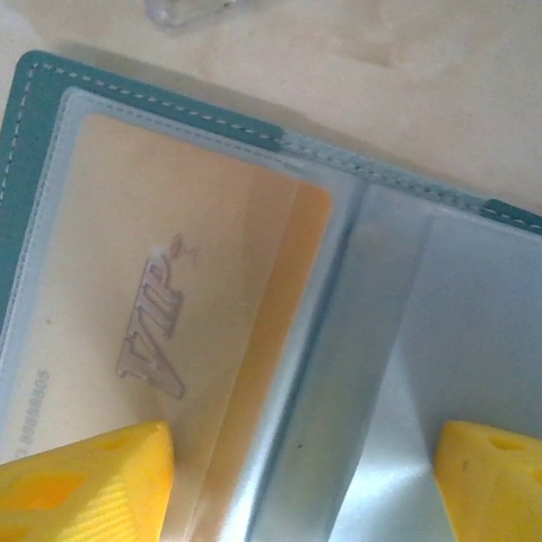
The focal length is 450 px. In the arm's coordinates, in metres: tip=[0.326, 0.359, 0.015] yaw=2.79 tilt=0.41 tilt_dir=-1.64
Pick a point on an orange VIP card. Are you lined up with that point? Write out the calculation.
Orange VIP card: at (175, 294)
Spot straight below the gripper: (312, 443)
Offset right in the image: about -0.029 m
Offset up in the image: about 0.032 m
Image right, in the arm's axes = (cos(yaw), sin(yaw)) = (cos(2.79), sin(2.79)) = (-0.939, 0.344)
Image up, in the arm's axes = (-sin(yaw), cos(yaw)) = (-0.344, -0.939)
Move = offset right * image right + offset up * image up = -0.029 * (-0.939, 0.344) + 0.032 * (-0.344, -0.939) = (0.016, -0.040) m
Goal = tip + move = (0.326, 0.359) + (0.016, -0.040) = (0.342, 0.319) m
Length of the move = sqrt(0.016^2 + (-0.040)^2) = 0.043 m
Lined up (within 0.02 m)? 0.043 >= 0.02, so no
